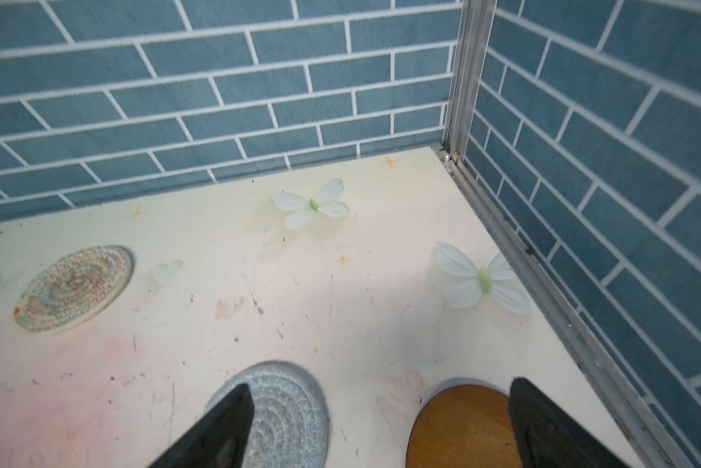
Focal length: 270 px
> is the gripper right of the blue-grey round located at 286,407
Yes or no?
yes
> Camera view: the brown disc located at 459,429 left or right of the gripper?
right
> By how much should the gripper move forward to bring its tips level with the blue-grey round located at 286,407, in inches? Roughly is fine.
3 in
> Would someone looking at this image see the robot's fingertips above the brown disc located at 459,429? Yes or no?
yes
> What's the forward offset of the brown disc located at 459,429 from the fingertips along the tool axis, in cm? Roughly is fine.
6 cm
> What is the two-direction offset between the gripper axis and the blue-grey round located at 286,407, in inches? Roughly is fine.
3 in to the left / 5 in down
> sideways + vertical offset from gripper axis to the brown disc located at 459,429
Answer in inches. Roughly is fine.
3 in to the right / 5 in down
